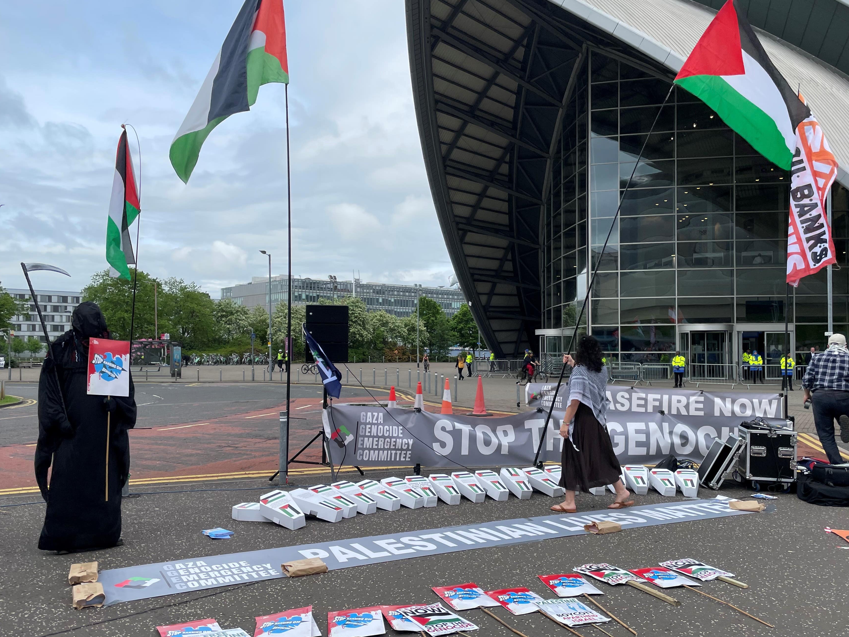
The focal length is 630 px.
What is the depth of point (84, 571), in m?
4.41
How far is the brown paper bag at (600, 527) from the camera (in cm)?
586.7
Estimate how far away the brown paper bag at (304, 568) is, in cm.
472.3
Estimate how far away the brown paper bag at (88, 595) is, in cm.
412.1
